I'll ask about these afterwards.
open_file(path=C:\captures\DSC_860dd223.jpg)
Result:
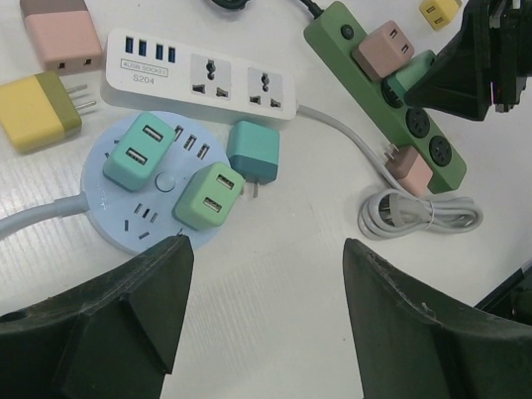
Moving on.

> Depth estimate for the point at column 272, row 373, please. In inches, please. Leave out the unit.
13.0
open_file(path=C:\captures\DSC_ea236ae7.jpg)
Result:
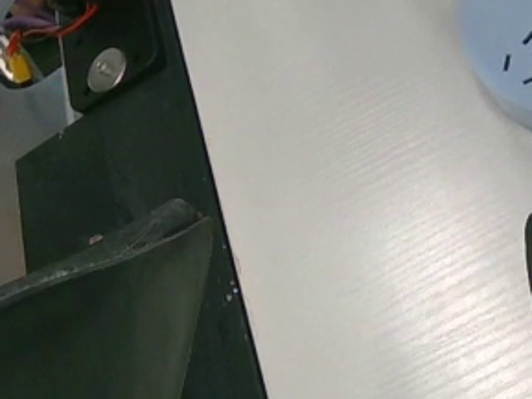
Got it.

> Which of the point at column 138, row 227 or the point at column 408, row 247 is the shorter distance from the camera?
point at column 138, row 227
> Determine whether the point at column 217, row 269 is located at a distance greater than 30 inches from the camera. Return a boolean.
false
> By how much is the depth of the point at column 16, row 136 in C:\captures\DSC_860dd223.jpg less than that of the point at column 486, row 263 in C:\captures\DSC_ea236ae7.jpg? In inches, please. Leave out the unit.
1.9
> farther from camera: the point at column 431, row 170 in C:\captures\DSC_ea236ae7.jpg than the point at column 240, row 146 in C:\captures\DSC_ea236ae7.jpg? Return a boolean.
false
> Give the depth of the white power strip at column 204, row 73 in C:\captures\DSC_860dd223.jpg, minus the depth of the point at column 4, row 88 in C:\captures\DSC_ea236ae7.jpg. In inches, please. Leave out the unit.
-8.4
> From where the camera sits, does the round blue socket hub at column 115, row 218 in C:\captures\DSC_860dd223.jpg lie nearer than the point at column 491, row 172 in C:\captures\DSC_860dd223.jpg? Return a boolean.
true
